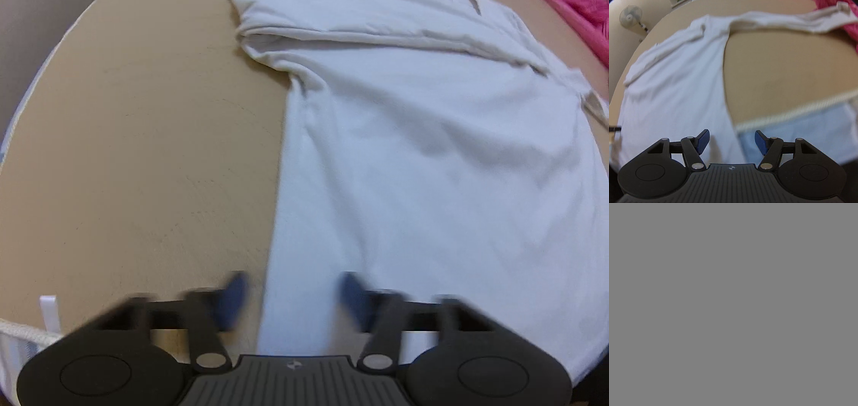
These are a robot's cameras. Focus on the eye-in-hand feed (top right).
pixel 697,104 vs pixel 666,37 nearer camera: pixel 697,104
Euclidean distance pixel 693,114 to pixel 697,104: 1.8 centimeters
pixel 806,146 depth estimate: 7.4 centimeters
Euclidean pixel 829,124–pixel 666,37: 71.1 centimeters
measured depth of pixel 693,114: 19.3 centimeters
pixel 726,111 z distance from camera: 18.4 centimeters
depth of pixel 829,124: 13.2 centimeters
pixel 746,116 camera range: 17.5 centimeters
